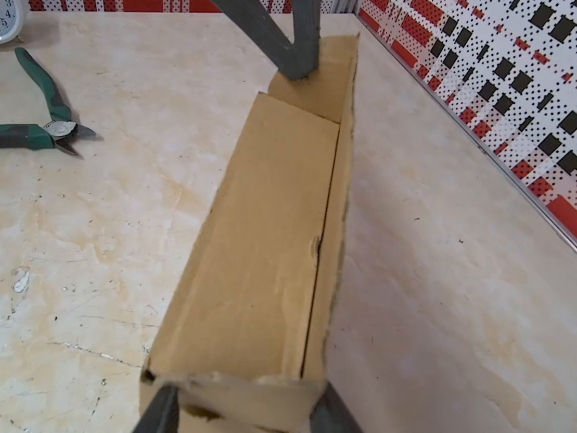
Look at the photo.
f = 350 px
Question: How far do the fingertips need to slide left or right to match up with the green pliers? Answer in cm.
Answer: Close to 22.3 cm left.

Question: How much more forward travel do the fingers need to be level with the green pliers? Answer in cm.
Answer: It's 27.3 cm.

